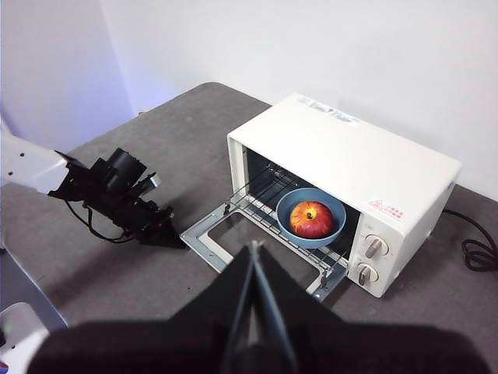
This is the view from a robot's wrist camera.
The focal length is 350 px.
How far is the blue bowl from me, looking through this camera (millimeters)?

632

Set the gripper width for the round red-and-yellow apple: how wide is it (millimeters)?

72

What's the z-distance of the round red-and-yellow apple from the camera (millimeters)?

580

